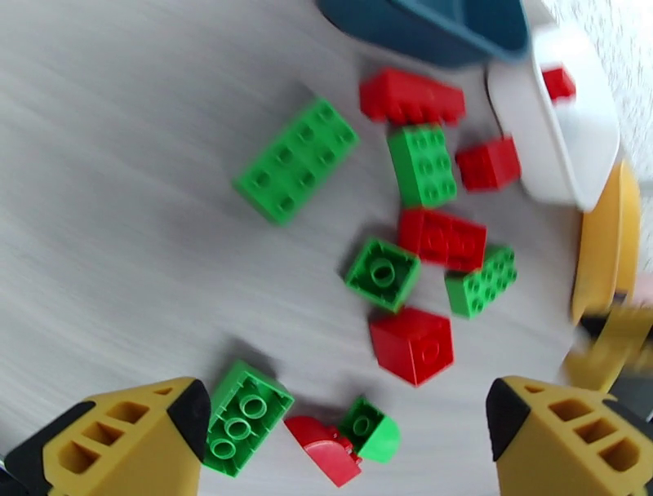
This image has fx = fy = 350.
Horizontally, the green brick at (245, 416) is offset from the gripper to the left.
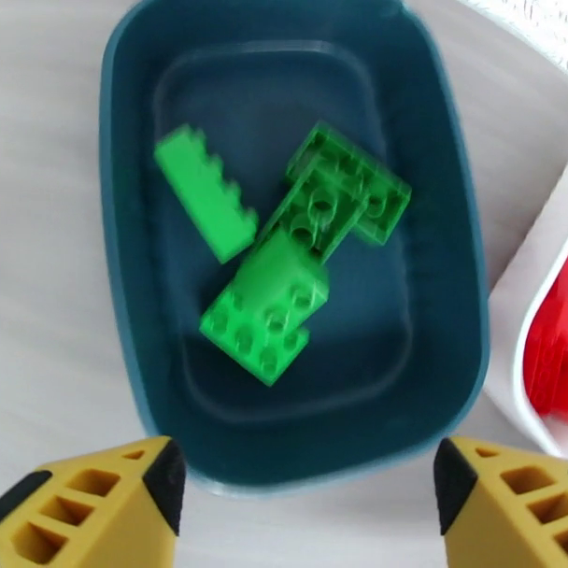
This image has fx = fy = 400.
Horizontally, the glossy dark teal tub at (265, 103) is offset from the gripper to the left.
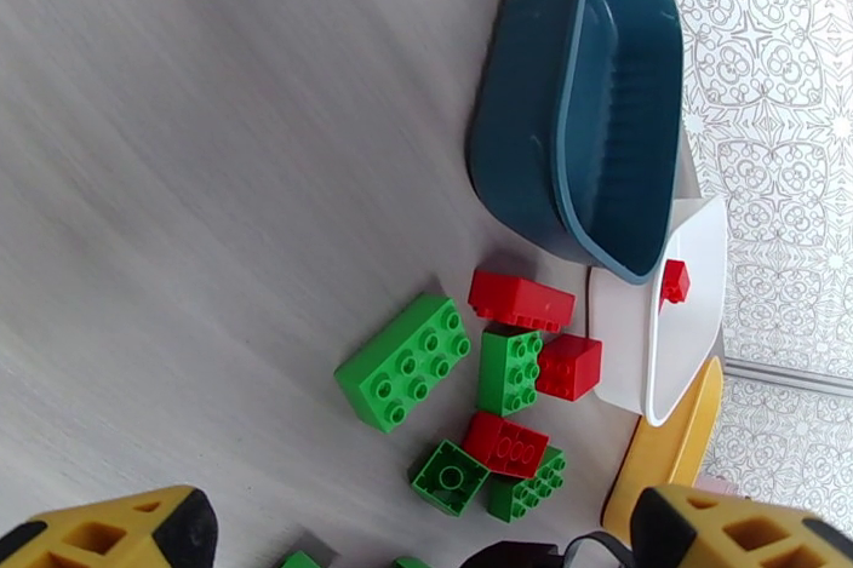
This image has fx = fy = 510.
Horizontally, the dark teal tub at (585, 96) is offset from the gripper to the right.
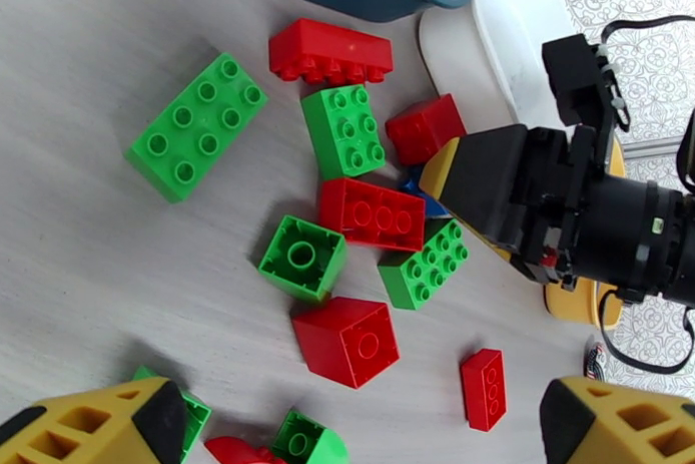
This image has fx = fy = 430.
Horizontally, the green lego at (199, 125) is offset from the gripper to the left.
